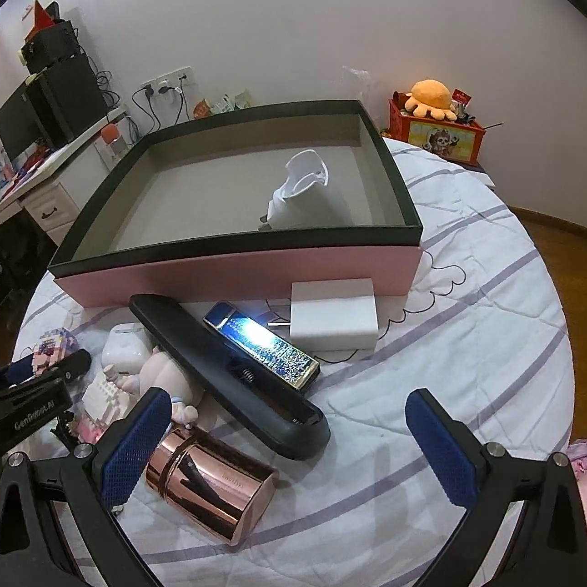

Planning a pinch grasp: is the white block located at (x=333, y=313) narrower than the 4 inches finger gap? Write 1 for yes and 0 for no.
1
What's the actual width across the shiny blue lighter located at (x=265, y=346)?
0.8 inches
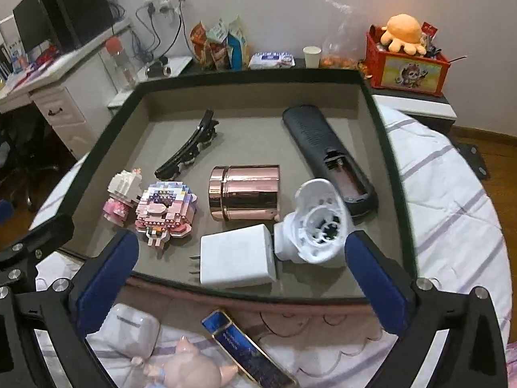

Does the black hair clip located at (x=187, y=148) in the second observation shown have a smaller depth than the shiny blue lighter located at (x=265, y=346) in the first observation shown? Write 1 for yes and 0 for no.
0
